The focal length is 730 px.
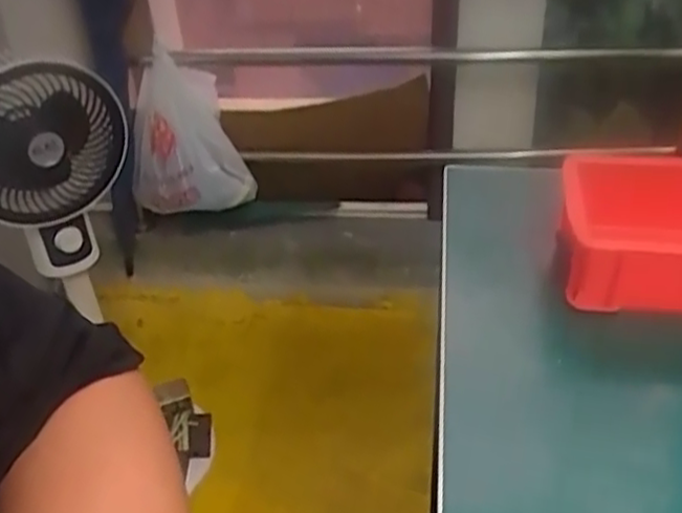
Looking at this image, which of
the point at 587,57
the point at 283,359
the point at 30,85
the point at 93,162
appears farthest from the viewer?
the point at 283,359

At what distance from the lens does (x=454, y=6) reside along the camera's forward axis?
5.645ft

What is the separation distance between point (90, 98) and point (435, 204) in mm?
910

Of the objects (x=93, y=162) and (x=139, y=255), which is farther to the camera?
(x=139, y=255)

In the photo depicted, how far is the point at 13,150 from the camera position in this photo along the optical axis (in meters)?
0.933

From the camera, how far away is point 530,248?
1.606 feet

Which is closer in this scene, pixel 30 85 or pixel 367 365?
pixel 30 85

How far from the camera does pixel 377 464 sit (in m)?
1.382

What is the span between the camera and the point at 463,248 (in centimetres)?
51.8

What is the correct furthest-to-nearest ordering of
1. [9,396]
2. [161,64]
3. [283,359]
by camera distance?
1. [283,359]
2. [161,64]
3. [9,396]

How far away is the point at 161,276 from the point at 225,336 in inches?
8.28

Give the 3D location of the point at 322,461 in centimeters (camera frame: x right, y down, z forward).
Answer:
(-3.7, 39.9, 143.5)

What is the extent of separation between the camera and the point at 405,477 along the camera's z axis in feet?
4.340

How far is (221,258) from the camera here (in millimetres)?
1807

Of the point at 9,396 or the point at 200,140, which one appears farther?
the point at 200,140

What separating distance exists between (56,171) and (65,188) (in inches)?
3.71

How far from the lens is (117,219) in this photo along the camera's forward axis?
1730mm

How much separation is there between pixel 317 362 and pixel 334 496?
38.1cm

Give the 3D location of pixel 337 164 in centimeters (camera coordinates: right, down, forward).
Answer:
(-0.7, -21.6, 172.3)

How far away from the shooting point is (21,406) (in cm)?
31.9

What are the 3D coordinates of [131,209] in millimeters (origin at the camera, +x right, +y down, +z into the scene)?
(-498, -112, 1741)

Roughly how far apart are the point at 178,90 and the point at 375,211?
1.776ft

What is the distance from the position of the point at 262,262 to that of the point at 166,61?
54.3 cm
